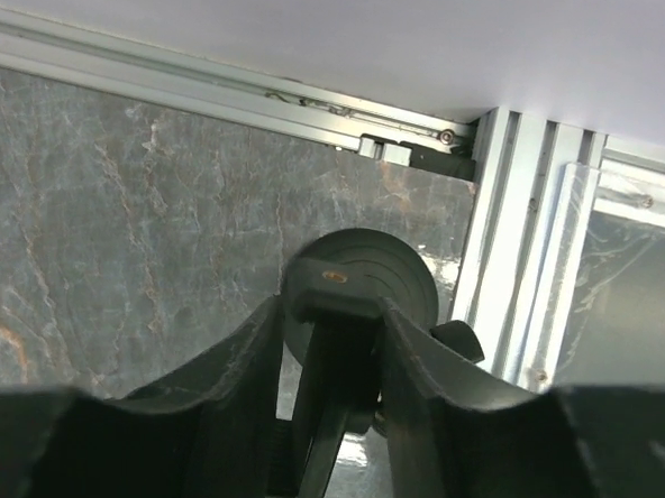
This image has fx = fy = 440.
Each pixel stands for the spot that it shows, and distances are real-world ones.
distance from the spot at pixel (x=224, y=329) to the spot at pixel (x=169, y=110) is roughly 158 mm
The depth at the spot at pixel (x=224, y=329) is 312 mm.
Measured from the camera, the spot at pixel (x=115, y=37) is 308 mm away.
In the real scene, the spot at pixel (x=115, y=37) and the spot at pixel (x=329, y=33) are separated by 169 mm, point to point.
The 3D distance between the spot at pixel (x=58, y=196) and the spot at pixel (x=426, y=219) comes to 257 mm.
